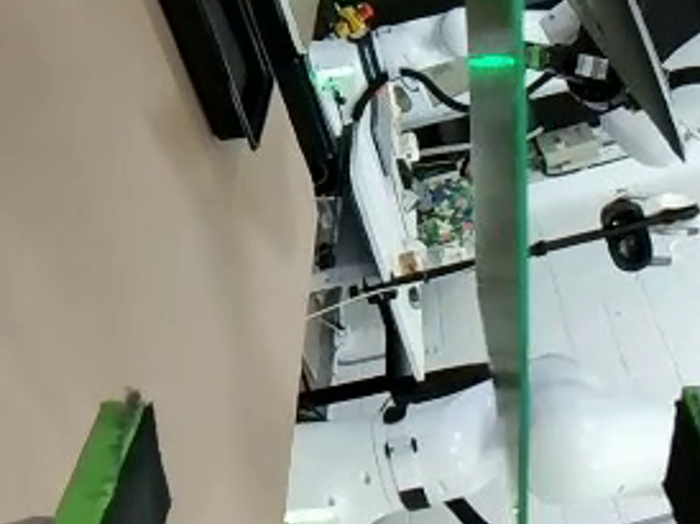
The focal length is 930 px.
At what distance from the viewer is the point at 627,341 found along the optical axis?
4036 mm

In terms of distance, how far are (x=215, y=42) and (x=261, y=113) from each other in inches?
3.63

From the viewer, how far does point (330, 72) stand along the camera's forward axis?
6.310 ft

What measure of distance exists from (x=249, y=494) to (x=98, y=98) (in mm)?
266

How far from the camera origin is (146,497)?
0.447 feet

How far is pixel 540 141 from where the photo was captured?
16.455 ft

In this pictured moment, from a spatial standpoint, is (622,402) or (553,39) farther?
(553,39)

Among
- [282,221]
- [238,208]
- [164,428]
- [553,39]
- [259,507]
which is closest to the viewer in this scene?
[164,428]

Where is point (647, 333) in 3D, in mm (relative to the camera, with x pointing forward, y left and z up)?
(4023, -1333, -342)

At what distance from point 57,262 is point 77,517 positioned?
31.5 cm

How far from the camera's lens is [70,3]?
48.3 centimetres

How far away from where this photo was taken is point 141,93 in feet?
1.862

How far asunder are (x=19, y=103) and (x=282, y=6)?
4.583 feet

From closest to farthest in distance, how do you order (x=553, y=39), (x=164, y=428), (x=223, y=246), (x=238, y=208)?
1. (x=164, y=428)
2. (x=223, y=246)
3. (x=238, y=208)
4. (x=553, y=39)

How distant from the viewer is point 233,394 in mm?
609

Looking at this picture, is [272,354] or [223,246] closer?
[223,246]

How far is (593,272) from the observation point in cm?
449.7

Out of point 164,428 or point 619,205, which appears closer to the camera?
point 164,428

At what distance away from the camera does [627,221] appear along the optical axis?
1998 mm

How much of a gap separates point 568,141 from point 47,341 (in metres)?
4.859

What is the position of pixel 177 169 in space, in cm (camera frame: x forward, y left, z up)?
(60.5, 11.5, 5.9)

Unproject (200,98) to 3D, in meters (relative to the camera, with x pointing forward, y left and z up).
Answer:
(0.679, 0.113, 0.121)

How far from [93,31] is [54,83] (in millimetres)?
74
